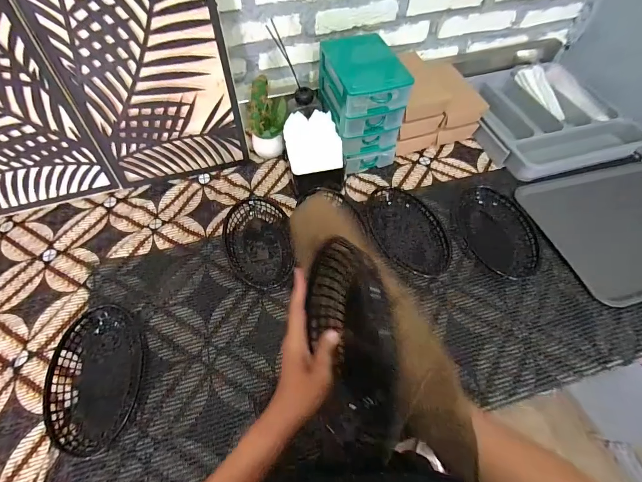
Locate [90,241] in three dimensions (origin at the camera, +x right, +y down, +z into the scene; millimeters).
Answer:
(-471, 1, 630)

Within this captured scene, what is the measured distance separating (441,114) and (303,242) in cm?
53.9

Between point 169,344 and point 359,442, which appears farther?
point 169,344

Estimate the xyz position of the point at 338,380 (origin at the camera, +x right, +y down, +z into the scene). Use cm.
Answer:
(1.9, 15.6, 36.0)

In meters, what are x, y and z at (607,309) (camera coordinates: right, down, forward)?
(0.483, 0.116, 0.570)

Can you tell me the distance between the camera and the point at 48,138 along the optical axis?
59.6 cm

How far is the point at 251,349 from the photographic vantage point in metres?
0.530

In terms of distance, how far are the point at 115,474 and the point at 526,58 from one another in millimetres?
1282

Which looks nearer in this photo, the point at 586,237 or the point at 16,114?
the point at 16,114

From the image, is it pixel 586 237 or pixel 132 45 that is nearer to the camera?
pixel 132 45

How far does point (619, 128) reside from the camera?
2.437ft

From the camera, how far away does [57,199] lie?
2.218 feet

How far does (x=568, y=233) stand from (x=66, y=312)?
3.940 ft

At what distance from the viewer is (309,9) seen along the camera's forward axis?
25.93 inches

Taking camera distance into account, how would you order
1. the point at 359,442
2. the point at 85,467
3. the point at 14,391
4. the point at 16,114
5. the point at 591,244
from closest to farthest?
the point at 359,442 < the point at 85,467 < the point at 14,391 < the point at 16,114 < the point at 591,244

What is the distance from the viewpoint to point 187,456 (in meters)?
0.447

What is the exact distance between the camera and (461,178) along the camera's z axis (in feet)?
2.482

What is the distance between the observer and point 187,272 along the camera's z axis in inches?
23.79

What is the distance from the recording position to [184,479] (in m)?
0.433

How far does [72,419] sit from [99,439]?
0.178 feet

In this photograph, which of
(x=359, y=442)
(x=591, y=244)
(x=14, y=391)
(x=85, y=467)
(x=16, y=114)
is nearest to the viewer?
(x=359, y=442)

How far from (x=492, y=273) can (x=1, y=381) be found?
0.849 metres

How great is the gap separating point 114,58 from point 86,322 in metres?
0.463
